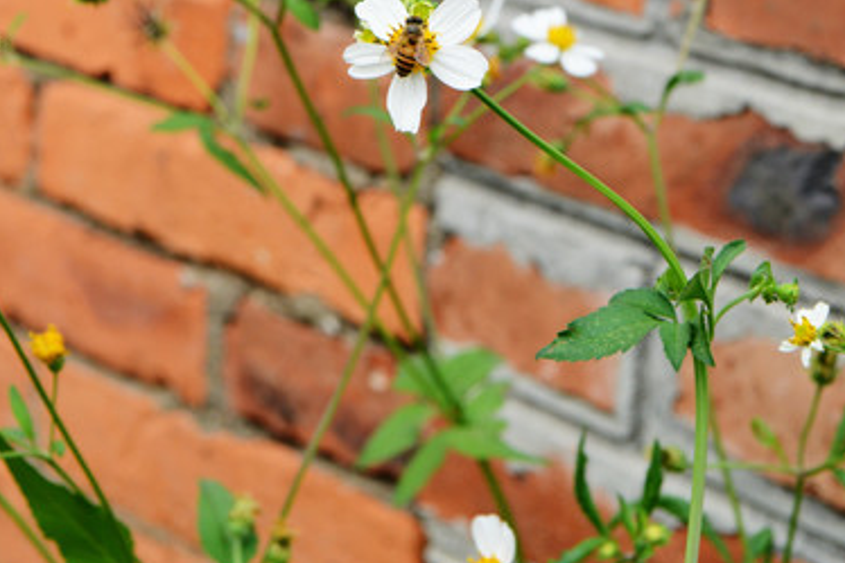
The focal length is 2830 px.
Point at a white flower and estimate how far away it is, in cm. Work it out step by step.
Location: (416, 50)
Opposite edges: (351, 66), (477, 28)
Size in the image = sqrt((477 - 351)^2 + (66 - 28)^2) = 132 px
Real size: about 2.9 cm
Distance from the camera = focal length * real size / size in the image = 2830 * 2.9 / 132 = 62.2 cm
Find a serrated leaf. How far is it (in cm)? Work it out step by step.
Location: (611, 326)
Opposite edges: (538, 356), (669, 301)
Size in the image = sqrt((669 - 538)^2 + (356 - 301)^2) = 142 px
Real size: about 3.2 cm
Distance from the camera = focal length * real size / size in the image = 2830 * 3.2 / 142 = 63.8 cm
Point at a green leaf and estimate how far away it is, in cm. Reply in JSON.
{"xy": [75, 525], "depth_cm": 72.4}
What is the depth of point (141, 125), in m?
1.039
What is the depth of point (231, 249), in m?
1.008
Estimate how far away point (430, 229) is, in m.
0.936
